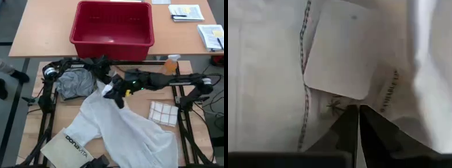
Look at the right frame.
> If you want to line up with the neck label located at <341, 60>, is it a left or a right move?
Left.
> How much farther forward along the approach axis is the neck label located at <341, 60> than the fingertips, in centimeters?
0.9 centimeters.
